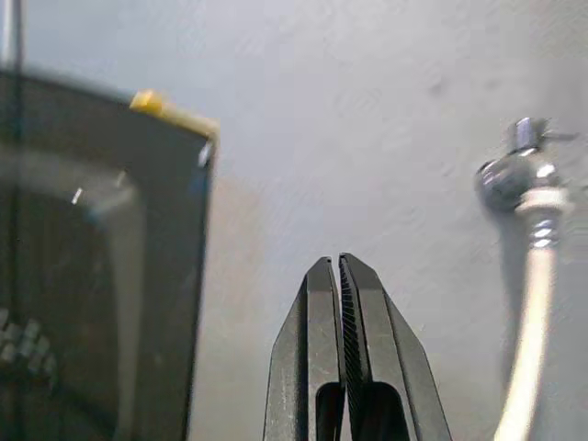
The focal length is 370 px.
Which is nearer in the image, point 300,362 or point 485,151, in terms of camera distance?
point 300,362

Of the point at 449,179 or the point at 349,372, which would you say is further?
the point at 449,179

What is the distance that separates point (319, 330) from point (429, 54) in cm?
27.9

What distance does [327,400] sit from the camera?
68mm

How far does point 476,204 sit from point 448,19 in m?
0.150

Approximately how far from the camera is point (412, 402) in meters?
0.066

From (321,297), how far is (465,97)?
0.255 meters

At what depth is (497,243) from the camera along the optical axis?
258 mm

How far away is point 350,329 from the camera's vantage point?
0.083 m

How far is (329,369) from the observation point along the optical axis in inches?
2.72

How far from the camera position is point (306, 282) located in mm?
91

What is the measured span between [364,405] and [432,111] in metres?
0.255

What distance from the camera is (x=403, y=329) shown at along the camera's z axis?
0.262ft

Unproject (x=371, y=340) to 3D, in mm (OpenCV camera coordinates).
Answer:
(16, 25, 75)

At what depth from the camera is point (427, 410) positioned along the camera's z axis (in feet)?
0.214

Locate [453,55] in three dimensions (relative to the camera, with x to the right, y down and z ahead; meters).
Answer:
(0.124, -0.125, 0.287)

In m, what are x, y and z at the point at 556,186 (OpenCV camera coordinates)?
(0.169, -0.020, 0.239)

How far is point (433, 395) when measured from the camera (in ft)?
0.223

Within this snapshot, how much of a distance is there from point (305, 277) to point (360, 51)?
0.255m

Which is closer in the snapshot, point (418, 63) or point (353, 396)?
point (353, 396)
